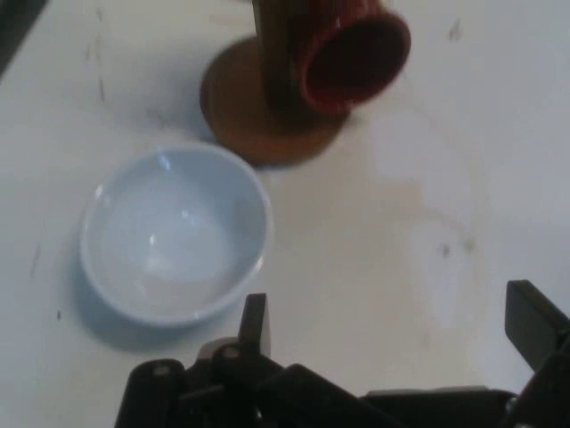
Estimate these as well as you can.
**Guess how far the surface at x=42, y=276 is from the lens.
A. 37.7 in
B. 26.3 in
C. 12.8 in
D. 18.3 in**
D

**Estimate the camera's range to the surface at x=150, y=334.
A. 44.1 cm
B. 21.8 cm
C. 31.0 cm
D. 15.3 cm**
A

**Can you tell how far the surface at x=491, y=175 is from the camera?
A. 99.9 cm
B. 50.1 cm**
B

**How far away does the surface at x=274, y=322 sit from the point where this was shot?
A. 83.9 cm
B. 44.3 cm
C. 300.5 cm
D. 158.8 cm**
B

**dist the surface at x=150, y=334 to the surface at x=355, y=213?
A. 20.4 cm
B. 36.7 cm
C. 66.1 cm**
A

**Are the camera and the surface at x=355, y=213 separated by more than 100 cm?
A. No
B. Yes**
A

